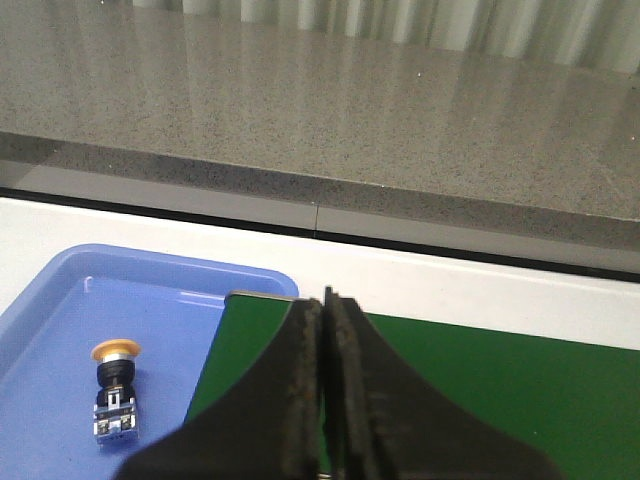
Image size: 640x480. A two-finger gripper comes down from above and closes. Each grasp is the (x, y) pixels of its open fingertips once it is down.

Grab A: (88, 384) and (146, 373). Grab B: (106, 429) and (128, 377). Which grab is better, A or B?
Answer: A

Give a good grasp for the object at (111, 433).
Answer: [[82, 410], [150, 394]]

